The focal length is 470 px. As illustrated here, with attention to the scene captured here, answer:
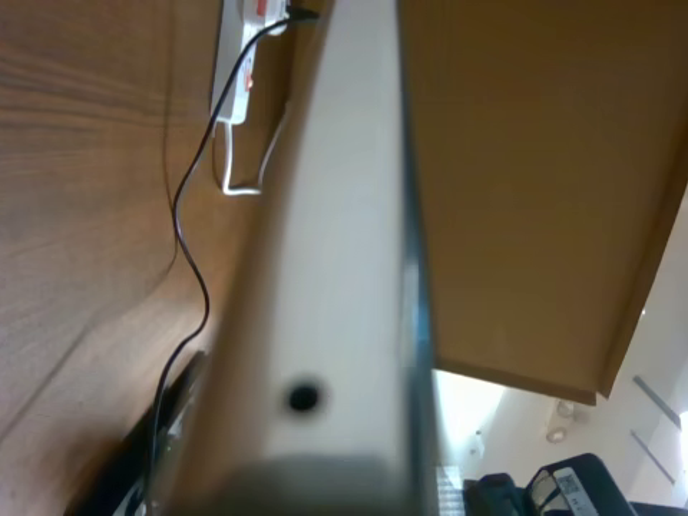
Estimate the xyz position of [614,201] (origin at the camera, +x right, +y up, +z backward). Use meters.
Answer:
(0.506, 0.106, -0.836)

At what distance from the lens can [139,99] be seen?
0.36 meters

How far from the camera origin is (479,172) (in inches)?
33.46

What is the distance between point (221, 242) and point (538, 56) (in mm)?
619

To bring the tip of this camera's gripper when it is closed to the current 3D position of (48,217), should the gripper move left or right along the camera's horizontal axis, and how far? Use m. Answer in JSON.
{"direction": "left", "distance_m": 0.180}

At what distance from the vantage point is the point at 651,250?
852 mm

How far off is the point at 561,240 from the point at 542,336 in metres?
0.20

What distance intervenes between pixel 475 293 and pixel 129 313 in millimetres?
662

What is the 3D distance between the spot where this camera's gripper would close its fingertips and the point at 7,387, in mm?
277

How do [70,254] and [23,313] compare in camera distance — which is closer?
[23,313]

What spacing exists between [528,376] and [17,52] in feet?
3.11

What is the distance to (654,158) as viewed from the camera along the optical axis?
2.652 ft

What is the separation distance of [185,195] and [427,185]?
501 mm

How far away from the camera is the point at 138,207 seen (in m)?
0.40

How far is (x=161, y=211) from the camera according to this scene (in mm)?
441

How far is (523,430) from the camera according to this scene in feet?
10.76

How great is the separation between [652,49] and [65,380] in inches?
37.45

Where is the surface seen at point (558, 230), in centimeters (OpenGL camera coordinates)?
(40.9, 5.3, -86.1)

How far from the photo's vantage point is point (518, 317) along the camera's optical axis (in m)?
0.91

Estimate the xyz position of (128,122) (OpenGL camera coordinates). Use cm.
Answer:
(-15.8, 10.0, -35.2)

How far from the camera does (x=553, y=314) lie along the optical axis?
90.1cm

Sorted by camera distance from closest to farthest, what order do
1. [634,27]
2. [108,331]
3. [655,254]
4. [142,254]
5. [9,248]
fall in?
1. [9,248]
2. [108,331]
3. [142,254]
4. [634,27]
5. [655,254]

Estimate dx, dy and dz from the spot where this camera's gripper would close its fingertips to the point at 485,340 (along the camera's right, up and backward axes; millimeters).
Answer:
(281, -133, -830)

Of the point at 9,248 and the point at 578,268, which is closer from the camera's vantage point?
the point at 9,248

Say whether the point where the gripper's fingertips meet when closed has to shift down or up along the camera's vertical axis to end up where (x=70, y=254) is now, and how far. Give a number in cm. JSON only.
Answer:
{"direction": "up", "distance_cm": 3.6}

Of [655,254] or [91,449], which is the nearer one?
[91,449]

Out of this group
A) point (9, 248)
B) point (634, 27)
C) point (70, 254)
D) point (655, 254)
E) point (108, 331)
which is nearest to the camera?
point (9, 248)
